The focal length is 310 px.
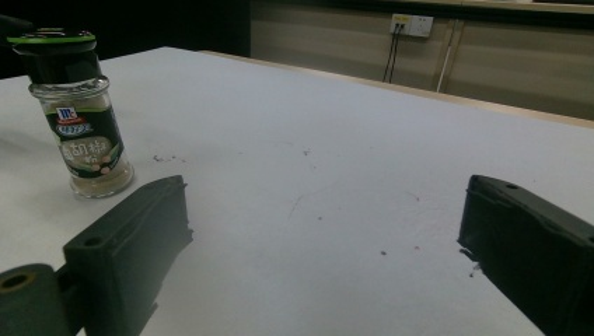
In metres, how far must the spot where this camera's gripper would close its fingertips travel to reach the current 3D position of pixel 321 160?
0.157

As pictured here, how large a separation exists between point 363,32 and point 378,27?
0.073 metres

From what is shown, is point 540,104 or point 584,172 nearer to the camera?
point 584,172

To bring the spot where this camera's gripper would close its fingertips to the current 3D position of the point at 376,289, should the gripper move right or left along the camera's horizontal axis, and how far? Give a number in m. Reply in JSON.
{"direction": "right", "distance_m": 0.033}

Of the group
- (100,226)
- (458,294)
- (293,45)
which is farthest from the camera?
(293,45)

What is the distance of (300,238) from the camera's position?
0.622 feet

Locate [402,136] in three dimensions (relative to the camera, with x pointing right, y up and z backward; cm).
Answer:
(10.9, 3.2, -31.3)

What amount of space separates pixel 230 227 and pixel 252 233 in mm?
16

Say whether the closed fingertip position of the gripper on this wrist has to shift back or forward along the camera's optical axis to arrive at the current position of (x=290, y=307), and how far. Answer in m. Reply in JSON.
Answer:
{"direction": "forward", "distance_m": 0.038}

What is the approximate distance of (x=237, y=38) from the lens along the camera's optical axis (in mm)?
1272

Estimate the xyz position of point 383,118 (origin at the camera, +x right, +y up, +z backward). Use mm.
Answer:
(100, 57, -351)

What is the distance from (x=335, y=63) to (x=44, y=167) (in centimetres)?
145.0

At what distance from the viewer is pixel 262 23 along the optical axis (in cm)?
159.3

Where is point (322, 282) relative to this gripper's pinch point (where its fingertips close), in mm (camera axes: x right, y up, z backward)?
(5, -55, -51)

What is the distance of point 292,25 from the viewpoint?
1538 mm

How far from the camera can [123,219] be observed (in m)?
0.067

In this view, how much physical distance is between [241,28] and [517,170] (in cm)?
125.0

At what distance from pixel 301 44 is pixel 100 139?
1496 mm

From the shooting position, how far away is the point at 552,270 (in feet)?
0.194

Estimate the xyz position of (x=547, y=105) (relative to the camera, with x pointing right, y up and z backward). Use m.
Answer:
(1.040, 0.257, -1.254)

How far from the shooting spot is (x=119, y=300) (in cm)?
6.0

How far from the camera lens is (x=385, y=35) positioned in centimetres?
138.4

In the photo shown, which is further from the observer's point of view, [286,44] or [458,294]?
[286,44]

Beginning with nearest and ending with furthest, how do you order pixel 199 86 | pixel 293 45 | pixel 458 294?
pixel 458 294
pixel 199 86
pixel 293 45

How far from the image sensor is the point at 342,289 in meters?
0.160

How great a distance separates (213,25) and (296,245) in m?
1.146

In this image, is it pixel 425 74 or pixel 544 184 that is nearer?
pixel 544 184
